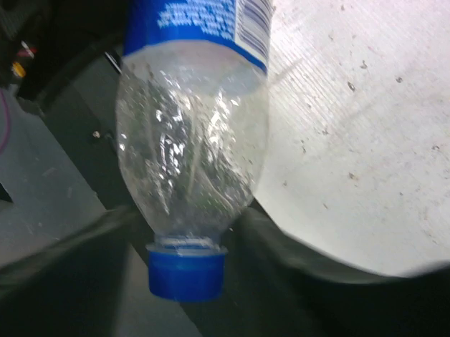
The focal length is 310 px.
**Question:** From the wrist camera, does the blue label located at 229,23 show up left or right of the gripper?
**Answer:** right

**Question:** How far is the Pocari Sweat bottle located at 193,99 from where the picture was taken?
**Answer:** 107mm

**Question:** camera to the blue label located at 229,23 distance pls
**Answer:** 115mm

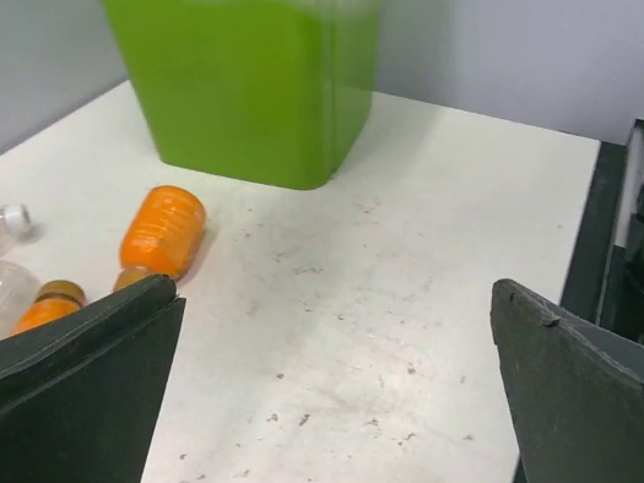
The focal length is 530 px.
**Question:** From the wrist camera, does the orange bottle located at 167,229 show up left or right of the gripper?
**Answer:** left

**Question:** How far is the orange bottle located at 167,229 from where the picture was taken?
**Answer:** 495mm

